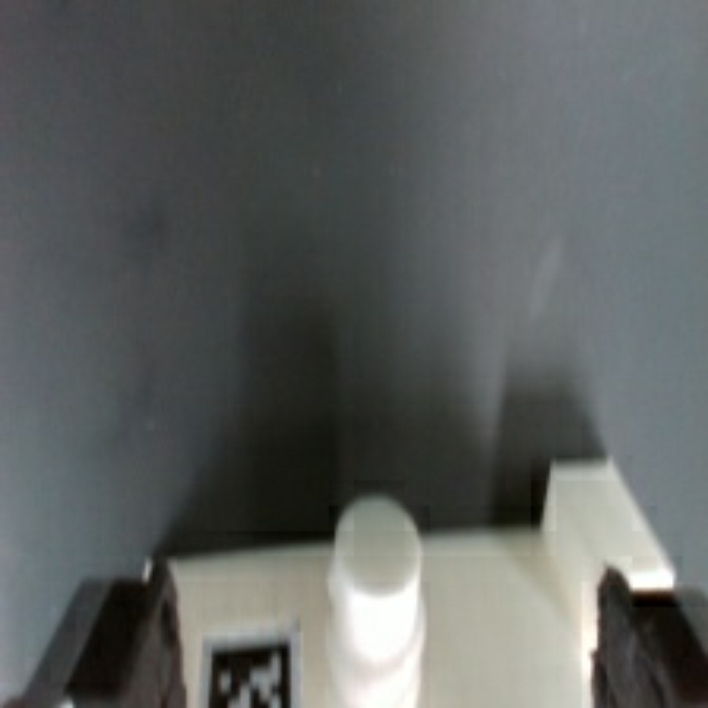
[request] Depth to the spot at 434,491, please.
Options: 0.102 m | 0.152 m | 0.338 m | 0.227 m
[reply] 0.152 m
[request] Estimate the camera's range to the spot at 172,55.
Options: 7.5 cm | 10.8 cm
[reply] 10.8 cm
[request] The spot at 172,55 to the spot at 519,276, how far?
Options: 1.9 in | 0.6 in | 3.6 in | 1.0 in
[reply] 3.6 in
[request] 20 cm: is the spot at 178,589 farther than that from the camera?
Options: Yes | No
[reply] No
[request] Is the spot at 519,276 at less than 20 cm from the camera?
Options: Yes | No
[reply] Yes
